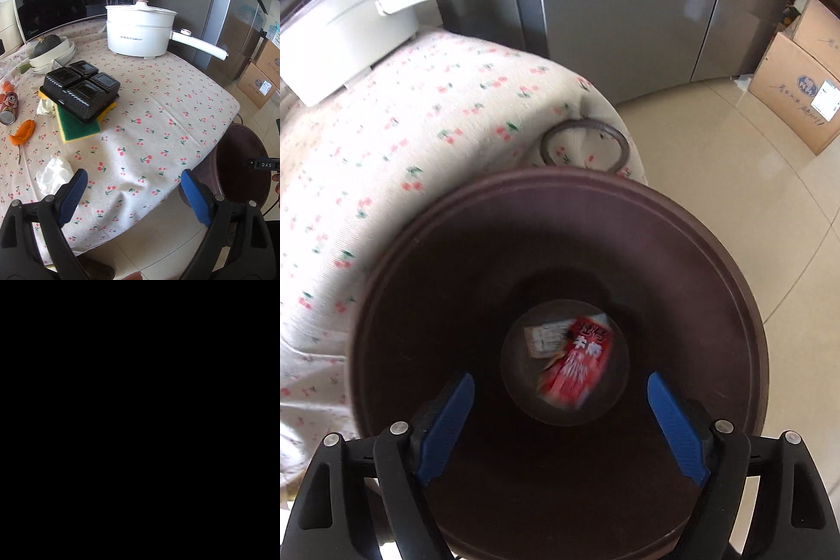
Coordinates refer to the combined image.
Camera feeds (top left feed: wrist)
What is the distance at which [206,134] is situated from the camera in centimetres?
23.7

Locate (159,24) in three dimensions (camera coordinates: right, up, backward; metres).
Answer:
(0.060, 0.323, -0.264)

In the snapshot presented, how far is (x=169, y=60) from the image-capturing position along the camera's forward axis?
38.4 cm

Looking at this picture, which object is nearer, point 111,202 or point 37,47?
point 111,202

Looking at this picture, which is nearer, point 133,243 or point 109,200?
point 109,200

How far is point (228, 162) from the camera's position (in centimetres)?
43.1

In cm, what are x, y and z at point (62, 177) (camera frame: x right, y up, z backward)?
(-11.0, -5.4, -16.0)

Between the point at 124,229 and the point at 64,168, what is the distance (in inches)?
6.11

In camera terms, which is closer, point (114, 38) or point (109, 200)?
point (109, 200)

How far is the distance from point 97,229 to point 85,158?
0.122 metres

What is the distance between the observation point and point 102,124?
0.747 feet

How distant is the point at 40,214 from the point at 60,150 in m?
0.185

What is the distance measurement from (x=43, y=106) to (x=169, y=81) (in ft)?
0.982

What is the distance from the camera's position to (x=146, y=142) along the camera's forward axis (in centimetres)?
21.8

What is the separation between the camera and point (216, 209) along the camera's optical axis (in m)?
0.064

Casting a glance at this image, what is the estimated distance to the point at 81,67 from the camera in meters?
0.195

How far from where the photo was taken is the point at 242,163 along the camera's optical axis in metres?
0.373
